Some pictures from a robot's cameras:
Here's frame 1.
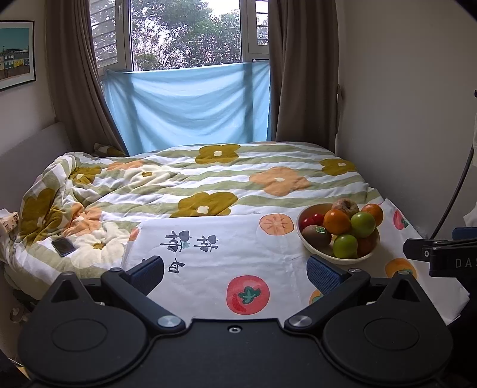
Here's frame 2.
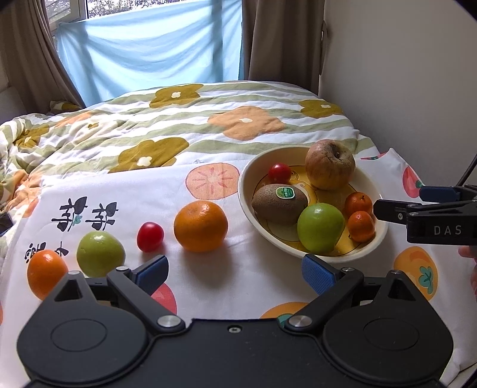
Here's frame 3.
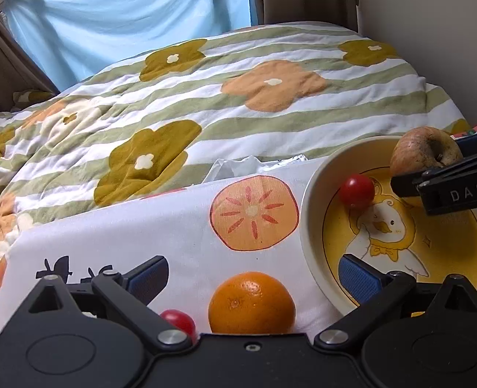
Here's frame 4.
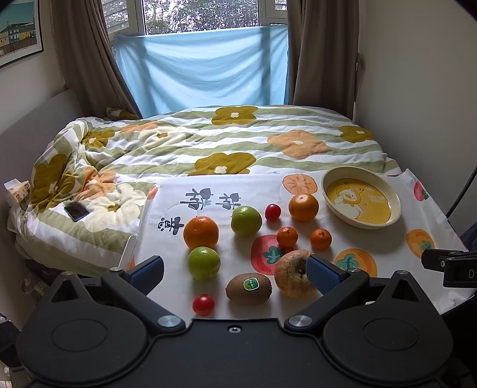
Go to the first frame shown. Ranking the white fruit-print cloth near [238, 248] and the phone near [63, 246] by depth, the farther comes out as the phone.
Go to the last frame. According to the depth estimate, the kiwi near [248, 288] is twenty-nine centimetres from the camera.
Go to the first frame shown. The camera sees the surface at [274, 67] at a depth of one hundred thirty-four centimetres.
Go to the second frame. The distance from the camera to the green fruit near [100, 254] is nineteen centimetres.
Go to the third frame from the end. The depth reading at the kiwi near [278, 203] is twenty-four centimetres.
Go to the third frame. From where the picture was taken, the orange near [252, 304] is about sixteen centimetres away.
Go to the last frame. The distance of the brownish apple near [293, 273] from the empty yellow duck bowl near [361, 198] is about twenty-nine centimetres.
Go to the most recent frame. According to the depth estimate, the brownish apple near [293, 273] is twenty-eight centimetres from the camera.
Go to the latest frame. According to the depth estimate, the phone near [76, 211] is seventy-five centimetres from the camera.
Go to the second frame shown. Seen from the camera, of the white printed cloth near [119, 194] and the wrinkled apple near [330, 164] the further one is the white printed cloth.
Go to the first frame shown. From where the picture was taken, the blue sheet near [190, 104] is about one hundred fifty-six centimetres away.
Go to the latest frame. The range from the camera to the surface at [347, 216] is thirty-eight centimetres.
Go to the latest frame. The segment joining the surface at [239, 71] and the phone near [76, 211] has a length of one hundred forty-three centimetres.
